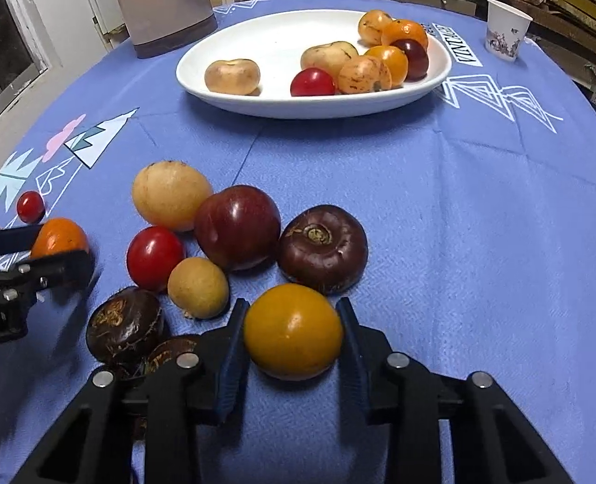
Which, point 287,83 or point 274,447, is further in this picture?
point 287,83

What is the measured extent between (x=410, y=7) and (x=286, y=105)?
0.491 m

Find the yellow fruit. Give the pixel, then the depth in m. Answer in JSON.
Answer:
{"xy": [294, 330], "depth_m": 0.092}

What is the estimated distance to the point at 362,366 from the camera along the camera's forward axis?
0.250ft

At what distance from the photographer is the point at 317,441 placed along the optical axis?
0.100 meters

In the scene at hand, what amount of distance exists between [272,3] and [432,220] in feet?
1.767

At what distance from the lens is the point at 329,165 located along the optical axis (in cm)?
17.6

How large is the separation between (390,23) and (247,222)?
0.263m

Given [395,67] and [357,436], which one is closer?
[357,436]

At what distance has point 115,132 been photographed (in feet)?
0.770

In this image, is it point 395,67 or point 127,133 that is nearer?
point 395,67

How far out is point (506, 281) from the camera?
125 mm

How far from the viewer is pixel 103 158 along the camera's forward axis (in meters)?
0.215

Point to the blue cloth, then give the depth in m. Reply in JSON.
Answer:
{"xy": [482, 209], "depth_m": 0.149}

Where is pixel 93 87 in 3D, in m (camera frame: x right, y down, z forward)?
(-0.336, -0.253, 0.330)

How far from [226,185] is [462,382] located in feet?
0.533

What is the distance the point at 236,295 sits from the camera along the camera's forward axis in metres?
0.138

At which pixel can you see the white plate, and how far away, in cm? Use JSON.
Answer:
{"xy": [249, 104], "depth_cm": 16.6}

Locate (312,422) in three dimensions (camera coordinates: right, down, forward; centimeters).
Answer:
(0.6, 7.7, 10.5)

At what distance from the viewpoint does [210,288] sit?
11.9 centimetres
